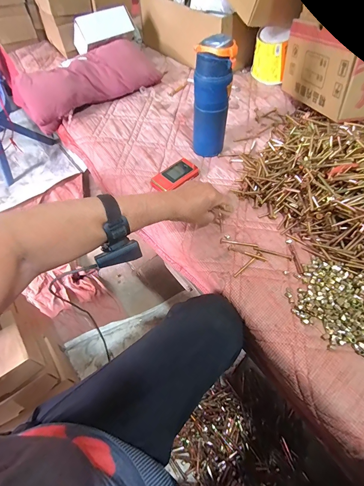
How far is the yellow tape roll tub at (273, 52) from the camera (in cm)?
79.0
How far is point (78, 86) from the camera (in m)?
0.739
